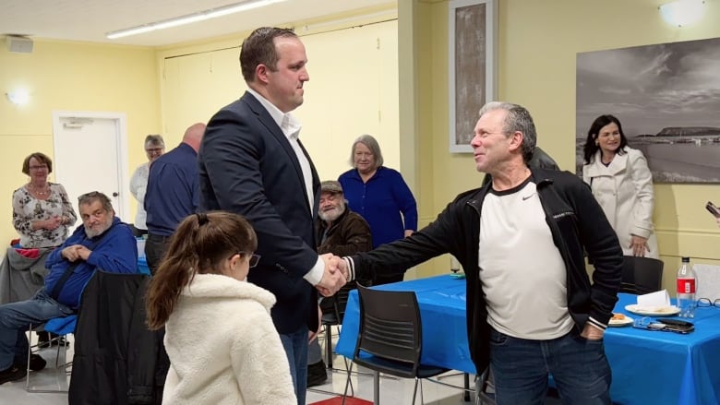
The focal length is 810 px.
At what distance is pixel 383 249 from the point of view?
2.79 metres

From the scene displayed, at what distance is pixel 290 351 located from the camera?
2.23 metres

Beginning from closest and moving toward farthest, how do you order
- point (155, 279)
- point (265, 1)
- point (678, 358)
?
point (155, 279) → point (678, 358) → point (265, 1)

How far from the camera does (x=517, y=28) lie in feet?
19.8

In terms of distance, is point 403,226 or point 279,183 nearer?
point 279,183

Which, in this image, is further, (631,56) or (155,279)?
(631,56)

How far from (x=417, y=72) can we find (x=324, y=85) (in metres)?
2.87

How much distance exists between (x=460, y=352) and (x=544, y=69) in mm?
2760

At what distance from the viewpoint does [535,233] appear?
8.19ft

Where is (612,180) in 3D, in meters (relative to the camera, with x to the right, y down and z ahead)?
(1.62, -0.14, 5.21)

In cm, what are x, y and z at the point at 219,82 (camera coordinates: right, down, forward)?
(-184, -157, 1063)

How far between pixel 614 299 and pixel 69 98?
9.62 meters

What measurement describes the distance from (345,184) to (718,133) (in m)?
2.53

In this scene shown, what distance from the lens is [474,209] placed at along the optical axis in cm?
265

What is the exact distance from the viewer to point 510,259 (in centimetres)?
254

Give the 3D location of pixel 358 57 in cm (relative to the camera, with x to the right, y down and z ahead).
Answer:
(-1, -157, 881)

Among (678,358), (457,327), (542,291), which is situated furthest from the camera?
(457,327)

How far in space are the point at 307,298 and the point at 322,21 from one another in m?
7.28

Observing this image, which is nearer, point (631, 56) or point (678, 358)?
point (678, 358)

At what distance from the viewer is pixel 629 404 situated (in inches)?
127

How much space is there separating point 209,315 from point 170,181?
3424 millimetres

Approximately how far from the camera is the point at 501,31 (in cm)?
614

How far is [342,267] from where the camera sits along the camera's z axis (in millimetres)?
2562
